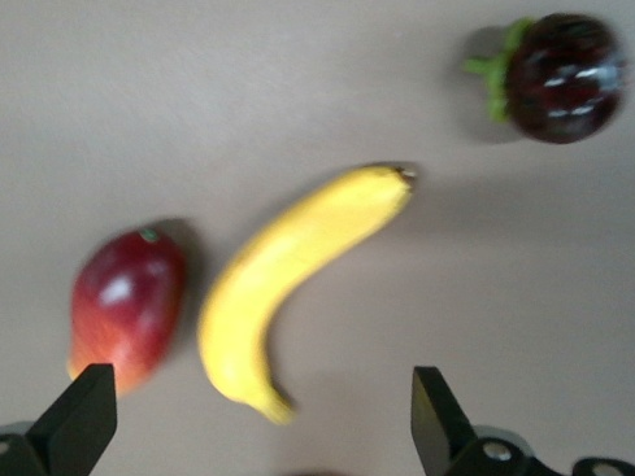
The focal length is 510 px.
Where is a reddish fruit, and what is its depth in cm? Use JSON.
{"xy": [127, 293], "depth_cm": 28.7}
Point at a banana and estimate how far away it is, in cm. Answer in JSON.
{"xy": [359, 202], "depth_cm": 27.4}
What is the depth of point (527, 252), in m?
0.298
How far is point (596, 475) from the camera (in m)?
0.096
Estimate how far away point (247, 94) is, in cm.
30.2
